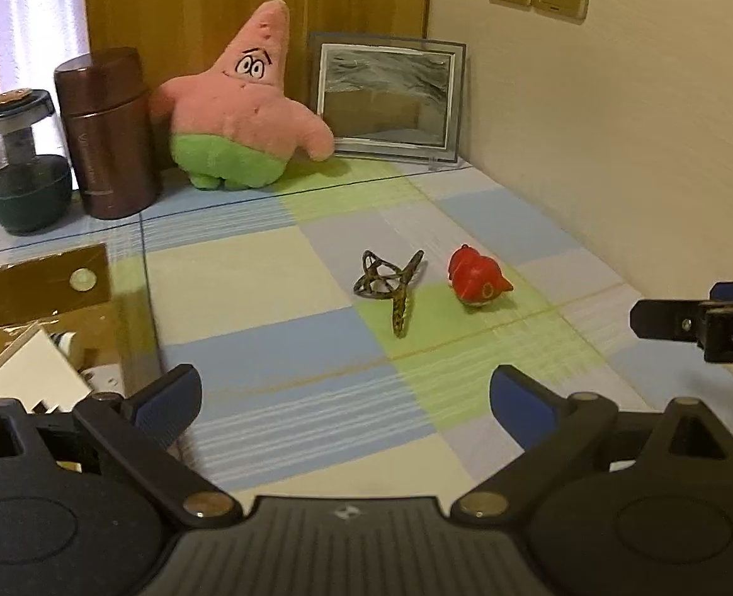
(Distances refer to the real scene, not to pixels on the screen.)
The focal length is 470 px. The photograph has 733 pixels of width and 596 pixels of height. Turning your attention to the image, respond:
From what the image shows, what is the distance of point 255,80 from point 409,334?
0.36 meters

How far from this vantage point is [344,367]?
367 mm

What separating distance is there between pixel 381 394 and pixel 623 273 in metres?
0.32

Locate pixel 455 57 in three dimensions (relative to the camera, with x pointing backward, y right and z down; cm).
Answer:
(-58.7, 12.8, -33.2)

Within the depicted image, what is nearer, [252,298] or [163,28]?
[252,298]

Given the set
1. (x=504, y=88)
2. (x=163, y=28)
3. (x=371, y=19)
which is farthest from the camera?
(x=371, y=19)

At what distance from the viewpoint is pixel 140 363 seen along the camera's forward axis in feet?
1.15

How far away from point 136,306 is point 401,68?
463mm

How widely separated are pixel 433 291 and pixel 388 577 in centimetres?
39.8

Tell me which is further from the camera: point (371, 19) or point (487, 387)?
point (371, 19)

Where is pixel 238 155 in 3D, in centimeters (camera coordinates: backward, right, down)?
(-51.6, -14.9, -16.4)

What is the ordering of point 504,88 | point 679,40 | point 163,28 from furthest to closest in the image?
1. point 504,88
2. point 163,28
3. point 679,40

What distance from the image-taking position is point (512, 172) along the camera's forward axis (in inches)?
23.73

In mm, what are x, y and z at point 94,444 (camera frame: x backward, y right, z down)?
(-76, -51, 29)

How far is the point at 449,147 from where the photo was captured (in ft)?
2.09

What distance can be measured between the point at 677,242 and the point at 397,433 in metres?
0.34

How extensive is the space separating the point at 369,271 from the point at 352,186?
20.3 centimetres

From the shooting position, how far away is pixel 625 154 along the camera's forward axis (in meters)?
0.43

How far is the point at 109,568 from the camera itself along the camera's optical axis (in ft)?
0.15

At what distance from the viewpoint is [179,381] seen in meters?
0.12

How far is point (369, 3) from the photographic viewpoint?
59.5cm

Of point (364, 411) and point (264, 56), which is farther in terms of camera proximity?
point (264, 56)

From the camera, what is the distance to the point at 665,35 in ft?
1.09
